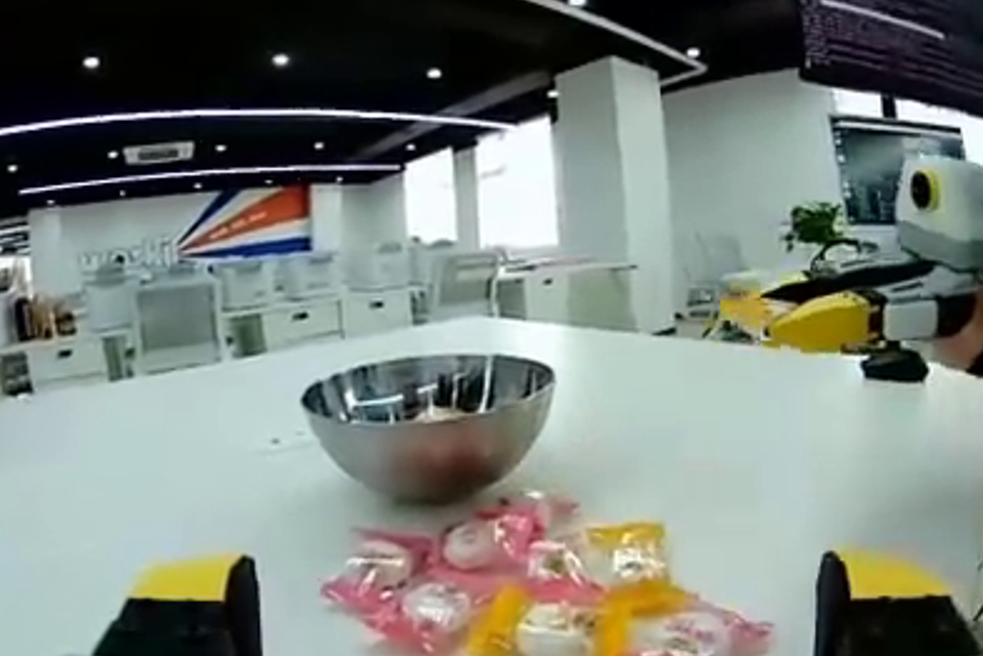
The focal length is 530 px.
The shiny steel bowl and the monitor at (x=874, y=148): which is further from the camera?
monitor
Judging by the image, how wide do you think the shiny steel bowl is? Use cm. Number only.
15.5
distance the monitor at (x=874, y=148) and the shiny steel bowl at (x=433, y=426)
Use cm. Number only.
95.2
